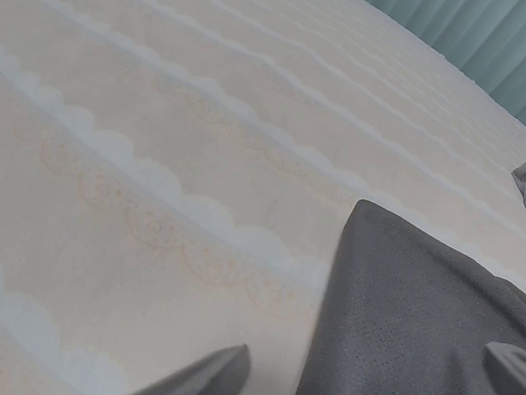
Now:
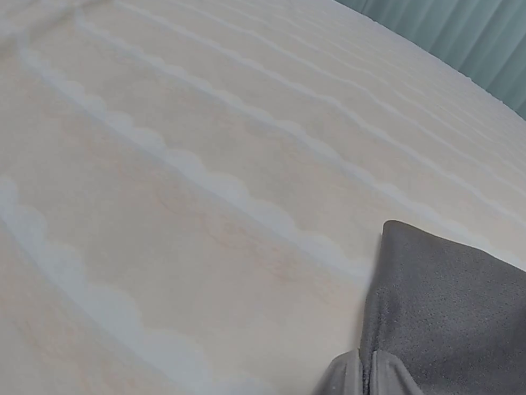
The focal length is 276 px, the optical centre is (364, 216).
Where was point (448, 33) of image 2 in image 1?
[426, 9]
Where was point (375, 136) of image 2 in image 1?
[309, 97]
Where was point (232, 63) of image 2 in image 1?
[162, 19]
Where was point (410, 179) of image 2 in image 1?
[341, 145]
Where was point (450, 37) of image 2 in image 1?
[427, 13]
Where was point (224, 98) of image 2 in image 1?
[141, 54]
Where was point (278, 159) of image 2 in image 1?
[181, 117]
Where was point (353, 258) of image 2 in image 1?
[246, 228]
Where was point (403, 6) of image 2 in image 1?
out of view
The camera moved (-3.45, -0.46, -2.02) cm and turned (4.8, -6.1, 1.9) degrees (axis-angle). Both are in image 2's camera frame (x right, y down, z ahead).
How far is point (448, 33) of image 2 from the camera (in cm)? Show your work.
Match in image 1: (426, 9)
Lens distortion: too large to triangulate
Depth by eye ≈ 122.6 cm
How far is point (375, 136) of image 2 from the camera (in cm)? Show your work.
Match in image 1: (309, 97)
Lens distortion: too large to triangulate
Depth by eye ≈ 24.5 cm
